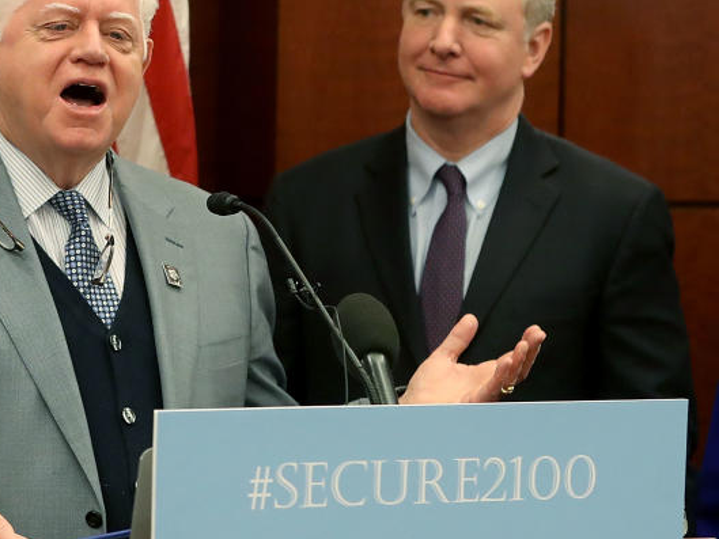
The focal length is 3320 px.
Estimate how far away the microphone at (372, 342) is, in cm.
387.9
